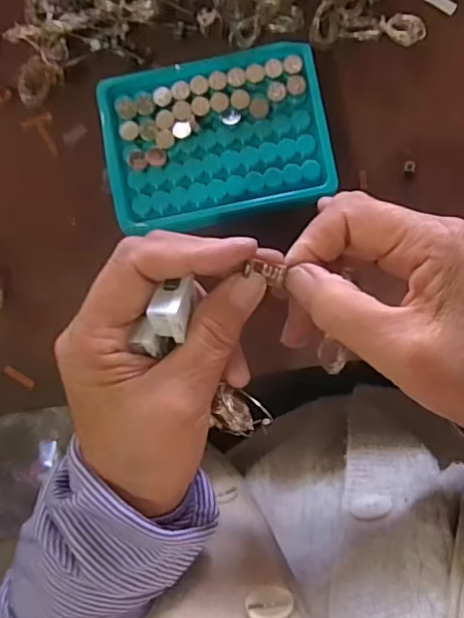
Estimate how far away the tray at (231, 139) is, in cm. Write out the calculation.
Edges: (105, 164), (326, 117)
True size ≈ 14.1 cm
Apparent size = √((326 − 105)² + (164 − 117)²) = 226 px
Focal length ≈ 570 px
Distance from the camera = focal length × true size / apparent size = 570 × 14.1 / 226 = 35.6 cm
